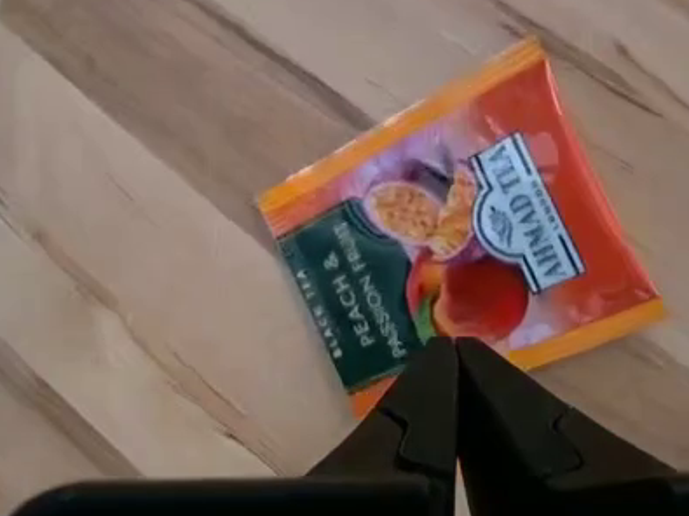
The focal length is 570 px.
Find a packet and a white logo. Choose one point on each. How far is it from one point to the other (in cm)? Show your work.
Packet: at (445, 230), depth ≈ 13.1 cm
White logo: at (524, 236), depth ≈ 12.5 cm
Difference in the image plane ≈ 1.7 cm
Depth difference = 13.1 - 12.5 = 0.6 cm
Total distance = sqrt(difference in the image plane^2 + depth difference^2) = sqrt(1.7^2 + 0.6^2) = 1.8 cm
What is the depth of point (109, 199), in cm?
16.0
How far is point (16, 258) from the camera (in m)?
0.17
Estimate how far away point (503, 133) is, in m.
0.12
